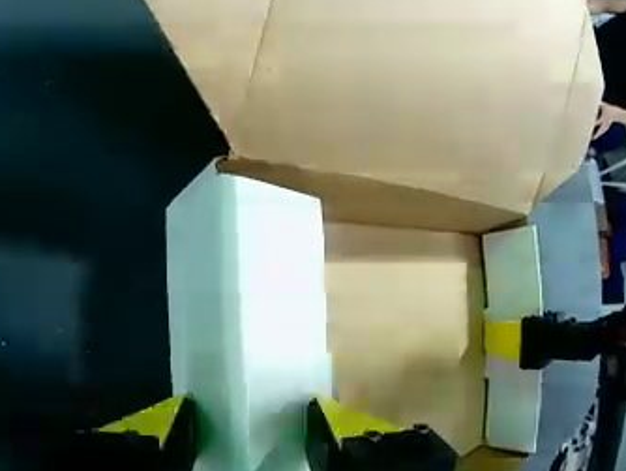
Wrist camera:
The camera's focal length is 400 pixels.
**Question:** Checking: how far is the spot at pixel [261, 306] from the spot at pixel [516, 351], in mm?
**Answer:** 166 millimeters or so.

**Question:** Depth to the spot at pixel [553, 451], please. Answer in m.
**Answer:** Roughly 0.323 meters from the viewpoint.

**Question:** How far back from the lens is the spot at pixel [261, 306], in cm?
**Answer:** Somewhere near 9.9 centimeters.

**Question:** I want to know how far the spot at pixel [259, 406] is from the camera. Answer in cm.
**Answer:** Maybe 9.5 centimeters.

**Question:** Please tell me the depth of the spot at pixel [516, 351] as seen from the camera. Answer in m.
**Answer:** 0.194 meters or so.

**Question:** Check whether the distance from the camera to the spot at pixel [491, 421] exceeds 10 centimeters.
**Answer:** yep

